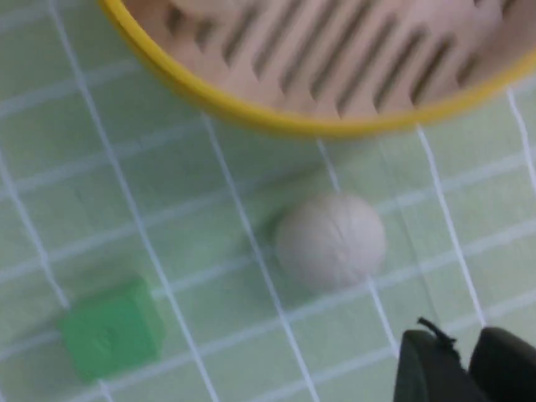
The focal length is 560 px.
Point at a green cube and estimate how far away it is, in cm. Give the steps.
Position in the image: (113, 328)
Endpoints: (67, 349), (158, 314)
Apparent size = sqrt((158 - 67)**2 + (349 - 314)**2) = 97 px
Actual size ~ 4.3 cm
Depth = focal length * actual size / apparent size = 560 * 4.3 / 97 = 24.8 cm
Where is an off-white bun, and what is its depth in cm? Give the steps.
Position in the image: (331, 235)
Endpoints: (276, 251), (385, 233)
Apparent size = sqrt((385 - 276)**2 + (251 - 233)**2) = 110 px
Actual size ~ 5.0 cm
Depth = focal length * actual size / apparent size = 560 * 5.0 / 110 = 25.5 cm
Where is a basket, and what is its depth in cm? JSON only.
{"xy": [331, 69], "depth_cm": 25.0}
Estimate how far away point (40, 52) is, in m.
0.260
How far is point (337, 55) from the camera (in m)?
0.251
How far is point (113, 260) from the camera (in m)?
0.273
